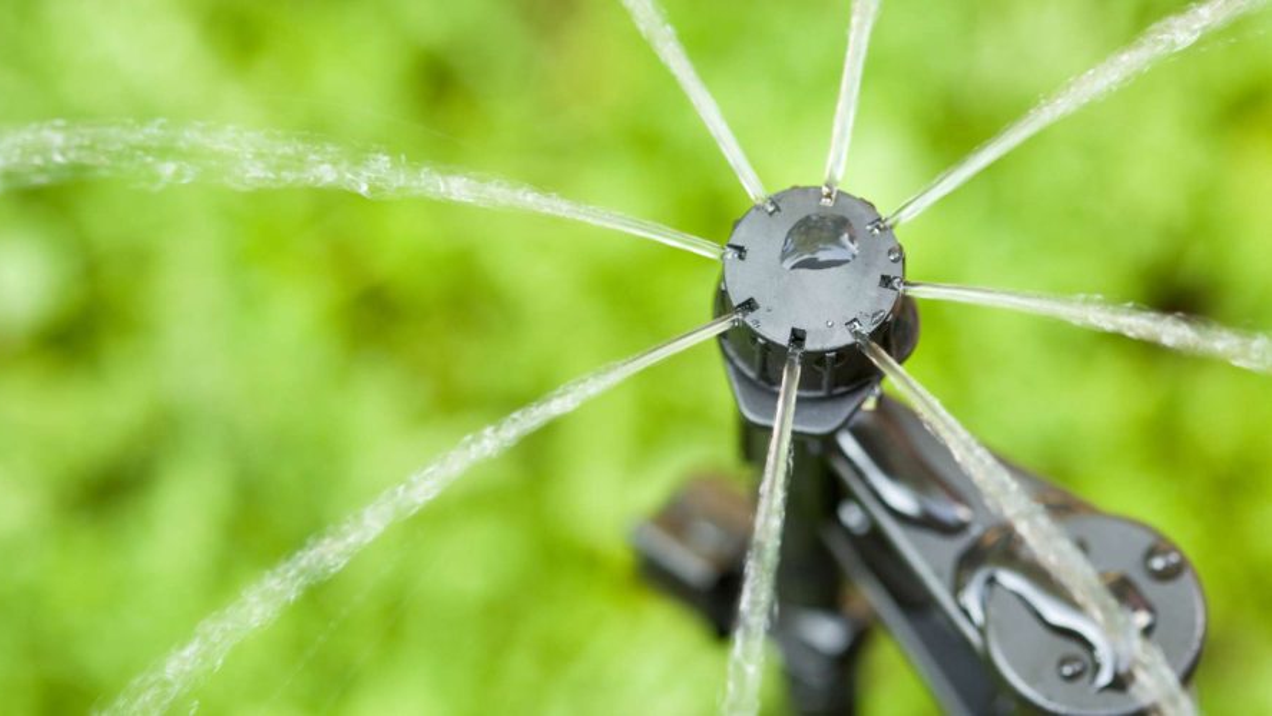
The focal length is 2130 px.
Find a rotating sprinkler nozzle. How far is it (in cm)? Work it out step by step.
Position in the image: (812, 304)
Edges: (798, 431), (821, 189)
Size in pixels = √((821 − 798)² + (431 − 189)²) = 243 px
Actual size ≈ 3.0 cm
Distance from the camera = focal length × actual size / size in pixels = 2130 × 3.0 / 243 = 26.3 cm
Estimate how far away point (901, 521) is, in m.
0.30
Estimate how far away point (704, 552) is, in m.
0.36
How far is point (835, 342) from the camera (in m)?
0.26
